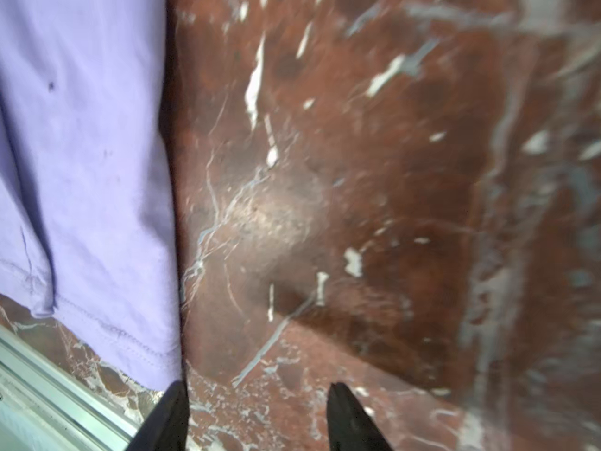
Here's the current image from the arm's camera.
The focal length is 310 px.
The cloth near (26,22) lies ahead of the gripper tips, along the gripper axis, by 8.7 centimeters.
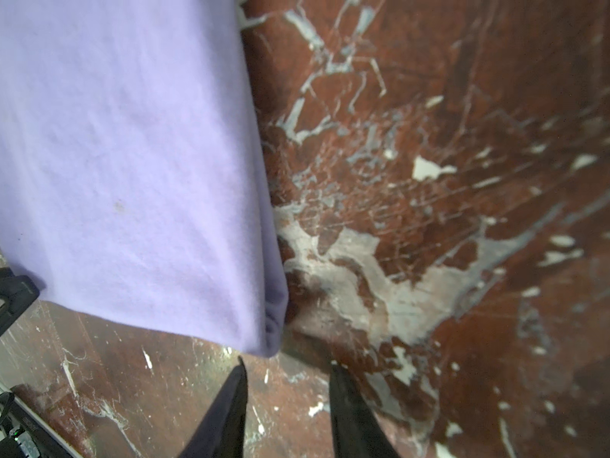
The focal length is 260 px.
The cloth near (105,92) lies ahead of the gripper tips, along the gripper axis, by 4.3 centimeters.
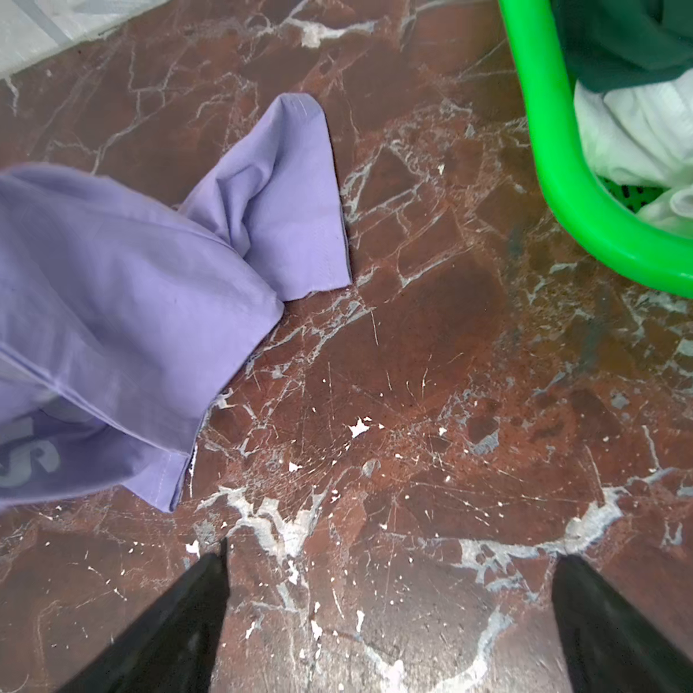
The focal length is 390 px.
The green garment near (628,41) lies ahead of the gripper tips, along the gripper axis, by 15.7 centimeters.
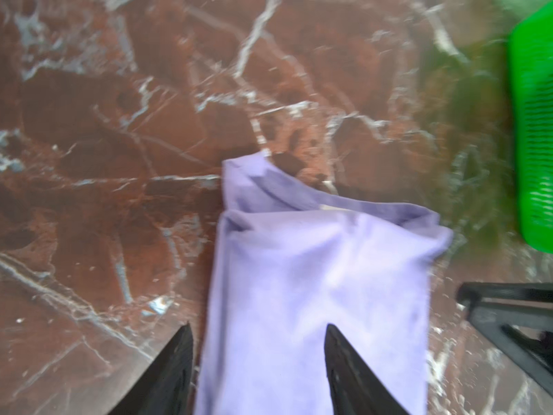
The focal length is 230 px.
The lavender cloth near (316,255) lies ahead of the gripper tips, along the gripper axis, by 7.0 centimeters.
